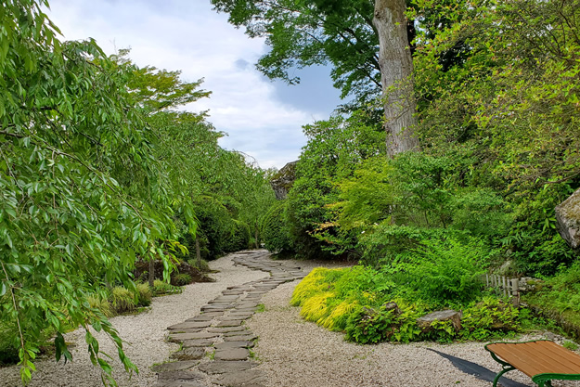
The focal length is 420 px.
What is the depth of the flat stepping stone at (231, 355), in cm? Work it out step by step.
Edge pixels: (214, 355), (249, 353)
True size ≈ 37.8 cm
Size in the image = √((249 − 214)² + (355 − 353)²) = 35 px
Depth = focal length × true size ÷ size in the image = 420 × 37.8 ÷ 35 = 453.6 cm
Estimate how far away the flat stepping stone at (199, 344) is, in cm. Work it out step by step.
Edge pixels: (182, 343), (213, 343)
True size ≈ 36.4 cm
Size in the image = 213 − 182 = 31 px
Depth = focal length × true size ÷ size in the image = 420 × 36.4 ÷ 31 = 493.2 cm
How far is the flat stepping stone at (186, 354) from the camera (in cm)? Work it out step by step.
Edge pixels: (170, 355), (205, 353)
True size ≈ 37.7 cm
Size in the image = √((205 − 170)² + (355 − 353)²) = 35 px
Depth = focal length × true size ÷ size in the image = 420 × 37.7 ÷ 35 = 452.4 cm
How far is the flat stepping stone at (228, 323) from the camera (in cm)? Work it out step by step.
Edge pixels: (216, 325), (242, 323)
True size ≈ 37.2 cm
Size in the image = √((242 − 216)² + (325 − 323)²) = 26 px
Depth = focal length × true size ÷ size in the image = 420 × 37.2 ÷ 26 = 600.9 cm
